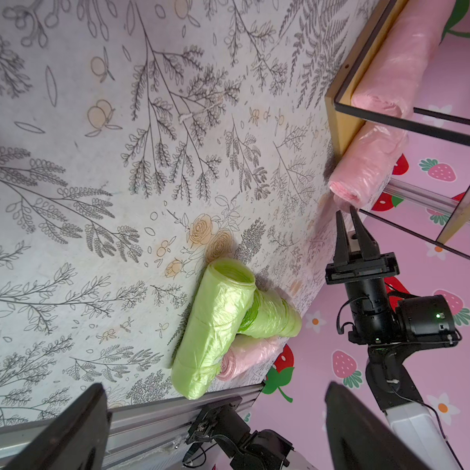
To stretch a string straight from the camera to one object, which needs the longer string, the light green roll at pixel (226, 289) or the outermost pink roll at pixel (360, 177)? Answer: the outermost pink roll
Is it correct to say that the outermost pink roll at pixel (360, 177) sits farther from the camera than the light green roll at pixel (226, 289)? Answer: yes
Reading this image like a line of English text, which would you reach first, the outermost pink roll at pixel (360, 177) or the light green roll at pixel (226, 289)? Answer: the light green roll
When swapping the light green roll at pixel (226, 289) and the outermost pink roll at pixel (360, 177), which object travels toward the right of the frame: the light green roll at pixel (226, 289) or the outermost pink roll at pixel (360, 177)? Answer: the light green roll
